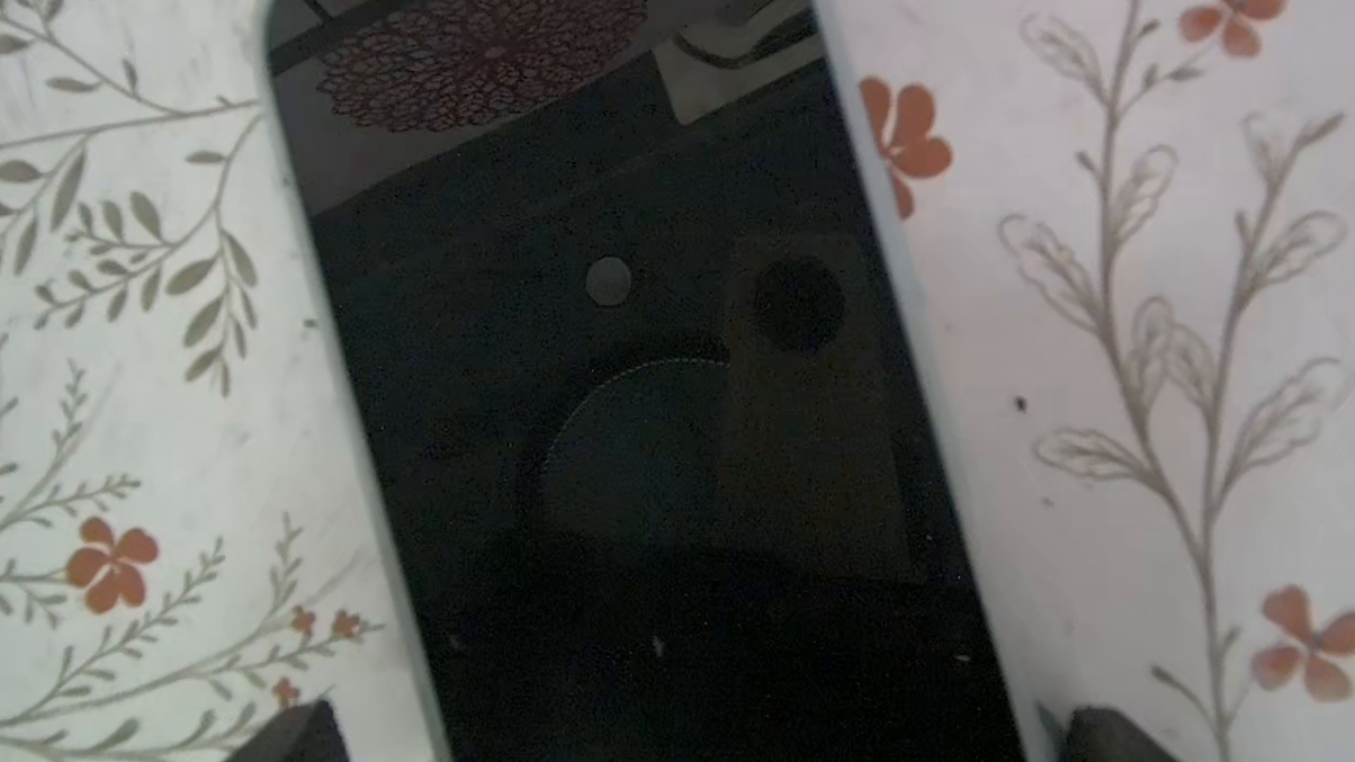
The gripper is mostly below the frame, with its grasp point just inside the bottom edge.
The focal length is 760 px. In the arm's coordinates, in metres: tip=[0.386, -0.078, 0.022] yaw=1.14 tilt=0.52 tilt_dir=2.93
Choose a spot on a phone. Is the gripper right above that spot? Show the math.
Phone: at (594, 184)
Going straight down, the gripper lands at: (703, 729)
Offset right in the picture ≈ -0.014 m
Offset up in the picture ≈ 0.068 m
Picture right, in the arm's axes = (cos(yaw), sin(yaw)) = (cos(1.14), sin(1.14)) = (0.418, 0.909)
Picture up, in the arm's axes = (-sin(yaw), cos(yaw)) = (-0.909, 0.418)
Move = offset right × picture right + offset up × picture up = -0.014 × (0.418, 0.909) + 0.068 × (-0.909, 0.418) = (-0.068, 0.016) m
Target = tip + move = (0.386, -0.078) + (-0.068, 0.016) = (0.318, -0.062) m
Length of the move = √((-0.068)² + 0.016²) = 0.070 m
Lined up (within 0.02 m)? 0.070 ≥ 0.02, so no
